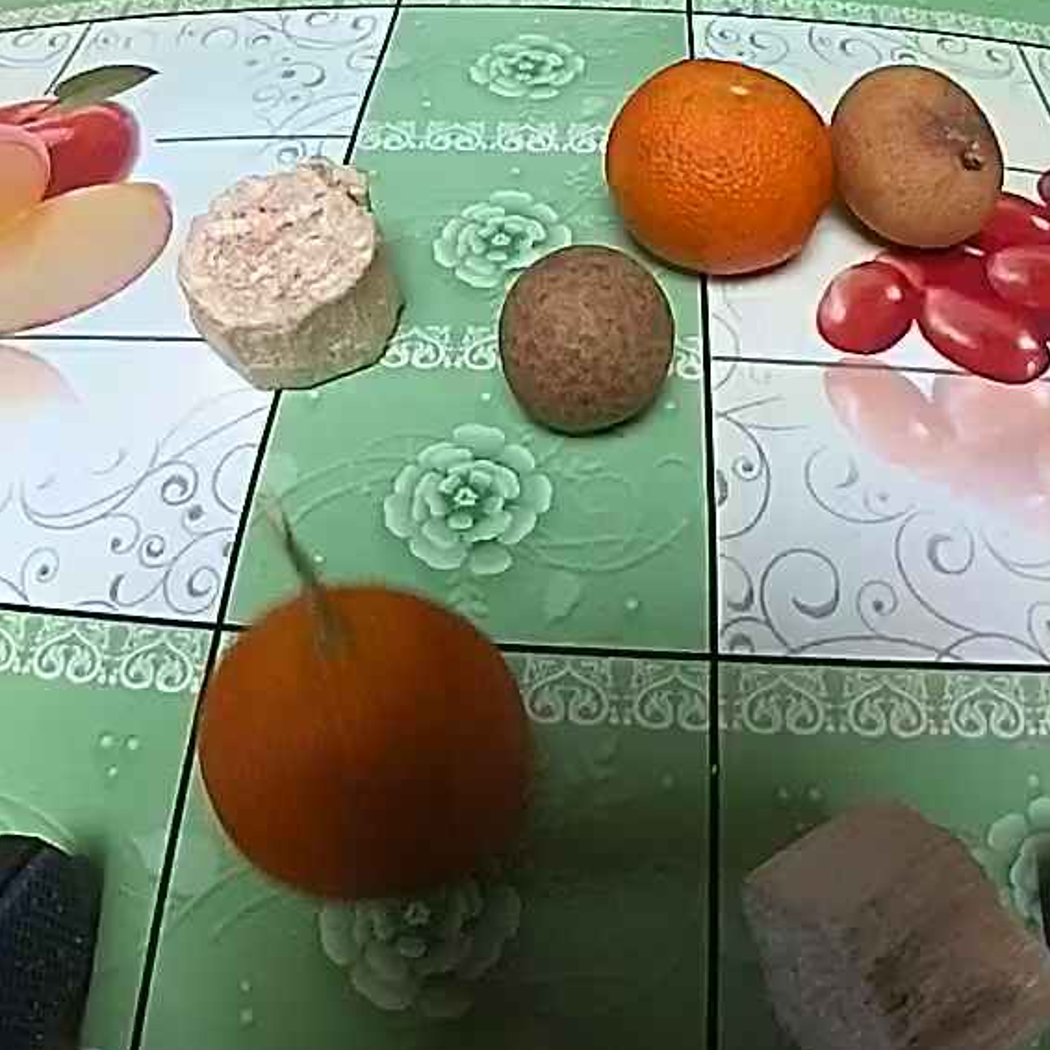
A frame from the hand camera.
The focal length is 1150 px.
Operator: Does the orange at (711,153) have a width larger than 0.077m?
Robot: no
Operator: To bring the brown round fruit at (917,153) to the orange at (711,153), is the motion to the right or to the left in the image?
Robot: left
